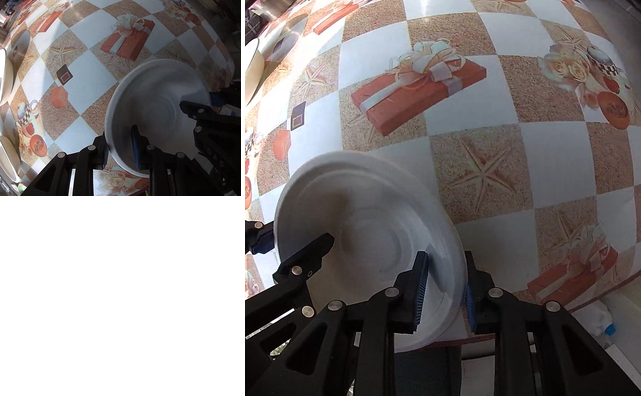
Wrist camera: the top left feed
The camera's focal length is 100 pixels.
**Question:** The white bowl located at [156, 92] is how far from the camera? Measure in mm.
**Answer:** 124 millimetres.

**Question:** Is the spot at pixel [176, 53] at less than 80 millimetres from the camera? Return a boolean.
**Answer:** False

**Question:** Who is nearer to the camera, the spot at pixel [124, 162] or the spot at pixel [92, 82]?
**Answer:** The spot at pixel [124, 162].

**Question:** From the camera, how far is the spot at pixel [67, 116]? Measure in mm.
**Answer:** 125 millimetres.

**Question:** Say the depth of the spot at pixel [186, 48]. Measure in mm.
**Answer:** 137 millimetres.

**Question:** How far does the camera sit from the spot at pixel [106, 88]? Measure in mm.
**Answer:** 128 millimetres.

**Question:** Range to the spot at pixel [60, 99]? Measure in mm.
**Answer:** 124 millimetres.

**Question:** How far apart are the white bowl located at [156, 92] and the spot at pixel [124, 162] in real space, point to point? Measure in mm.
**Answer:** 92 millimetres.

